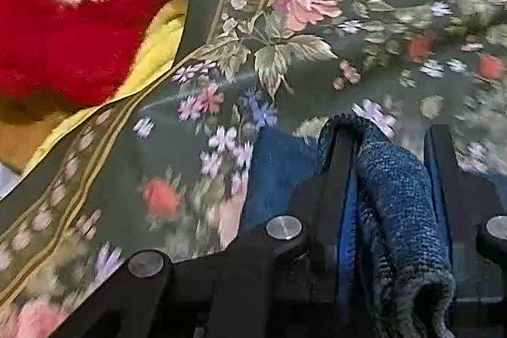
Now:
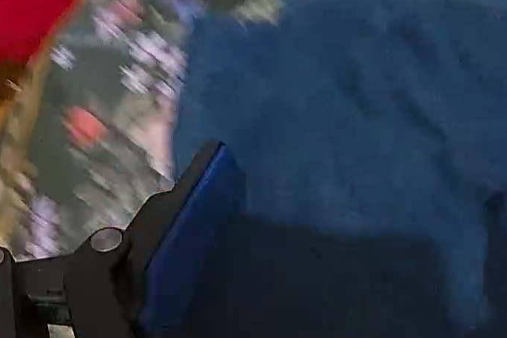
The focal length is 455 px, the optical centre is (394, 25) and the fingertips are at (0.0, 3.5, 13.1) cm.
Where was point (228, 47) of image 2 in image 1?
[295, 159]
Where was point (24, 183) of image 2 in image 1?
[82, 224]
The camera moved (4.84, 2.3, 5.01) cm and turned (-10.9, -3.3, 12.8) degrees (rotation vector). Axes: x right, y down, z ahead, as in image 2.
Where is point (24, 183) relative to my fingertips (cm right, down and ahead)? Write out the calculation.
Match in image 1: (82, 224)
Lens distortion: too large to triangulate
Estimated depth ≈ 14.4 cm
Right of the camera ≈ -16.6 cm
Down from the camera ≈ 7.1 cm
From the fingertips = (right, down, depth) - fingertips = (-16.6, 7.1, 14.4) - (0.0, 3.5, 13.1) = (-16.6, 3.6, 1.3) cm
Would the fingertips close on that exact spot? no
